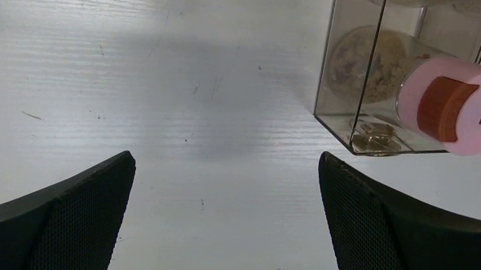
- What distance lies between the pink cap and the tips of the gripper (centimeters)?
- About 11.0 cm from the pink cap.
